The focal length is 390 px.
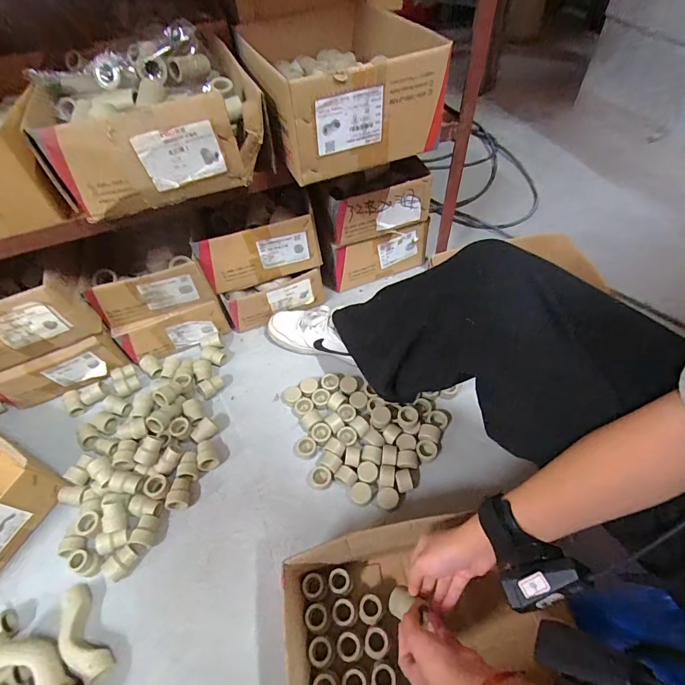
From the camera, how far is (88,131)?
0.41 metres

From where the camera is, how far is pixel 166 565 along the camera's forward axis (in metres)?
0.56

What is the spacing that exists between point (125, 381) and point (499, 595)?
0.69 metres

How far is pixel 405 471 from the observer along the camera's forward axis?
0.60m

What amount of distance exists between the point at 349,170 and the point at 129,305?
0.44 meters

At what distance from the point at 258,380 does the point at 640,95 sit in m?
1.08

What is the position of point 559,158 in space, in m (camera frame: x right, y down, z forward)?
(0.578, -0.488, 1.028)

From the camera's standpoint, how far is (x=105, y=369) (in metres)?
0.72

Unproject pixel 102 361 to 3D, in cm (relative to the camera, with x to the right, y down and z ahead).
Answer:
(-44.2, 3.6, 71.1)

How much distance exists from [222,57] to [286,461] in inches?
24.38

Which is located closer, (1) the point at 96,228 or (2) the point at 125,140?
(2) the point at 125,140

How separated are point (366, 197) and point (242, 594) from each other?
0.66 meters

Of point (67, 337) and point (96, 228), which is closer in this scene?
point (96, 228)

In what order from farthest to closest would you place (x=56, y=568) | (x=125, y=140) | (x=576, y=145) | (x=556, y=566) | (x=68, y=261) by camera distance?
(x=576, y=145) > (x=68, y=261) > (x=56, y=568) > (x=125, y=140) > (x=556, y=566)

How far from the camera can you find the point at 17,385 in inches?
26.44

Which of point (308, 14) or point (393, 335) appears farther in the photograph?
point (308, 14)

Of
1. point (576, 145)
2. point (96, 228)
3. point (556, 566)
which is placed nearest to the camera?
point (556, 566)

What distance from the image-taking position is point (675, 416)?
0.26 m

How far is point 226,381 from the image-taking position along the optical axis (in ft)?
2.44

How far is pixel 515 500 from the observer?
35.1 centimetres

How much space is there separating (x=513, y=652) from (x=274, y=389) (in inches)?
20.45

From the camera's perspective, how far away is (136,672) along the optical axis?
49.7cm

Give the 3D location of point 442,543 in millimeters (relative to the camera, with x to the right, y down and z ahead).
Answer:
(101, 205, 394)
